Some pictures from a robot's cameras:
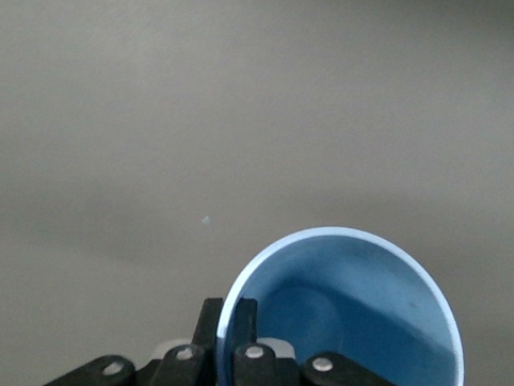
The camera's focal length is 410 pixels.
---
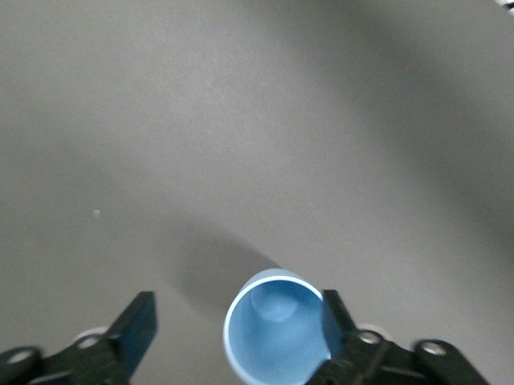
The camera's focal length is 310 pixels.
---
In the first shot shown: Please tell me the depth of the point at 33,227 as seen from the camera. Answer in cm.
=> 49.2 centimetres
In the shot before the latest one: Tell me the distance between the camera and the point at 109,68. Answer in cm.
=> 44.5 centimetres
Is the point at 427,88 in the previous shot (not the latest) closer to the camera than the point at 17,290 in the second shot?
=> No
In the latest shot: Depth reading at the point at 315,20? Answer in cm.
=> 33.8 centimetres
